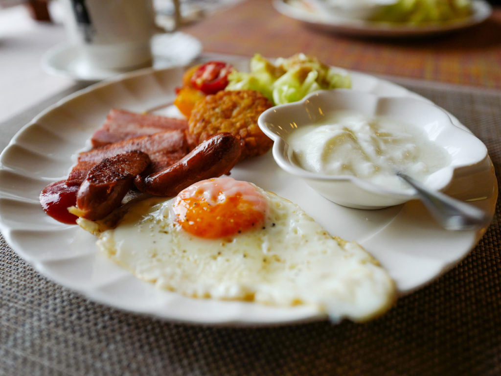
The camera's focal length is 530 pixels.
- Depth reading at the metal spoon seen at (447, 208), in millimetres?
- Maybe 231 millimeters.
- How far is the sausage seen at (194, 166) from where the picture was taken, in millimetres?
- About 286 millimeters.
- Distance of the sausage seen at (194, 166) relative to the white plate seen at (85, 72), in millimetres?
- I'd say 219 millimeters.
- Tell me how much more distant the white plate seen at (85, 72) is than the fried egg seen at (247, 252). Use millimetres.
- I'd say 207 millimeters.
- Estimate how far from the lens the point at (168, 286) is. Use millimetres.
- Somewhere near 229 millimeters.
